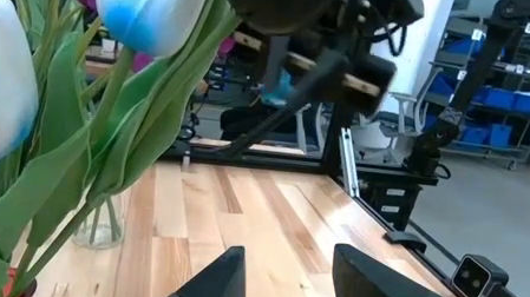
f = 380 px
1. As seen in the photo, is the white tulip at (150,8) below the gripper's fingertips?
No.
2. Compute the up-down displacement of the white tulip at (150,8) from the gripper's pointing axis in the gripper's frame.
Should be 6.8 centimetres up.
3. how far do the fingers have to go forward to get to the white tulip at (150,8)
Looks like 2.0 centimetres.
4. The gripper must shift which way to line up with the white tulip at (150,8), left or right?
Left, no doubt.
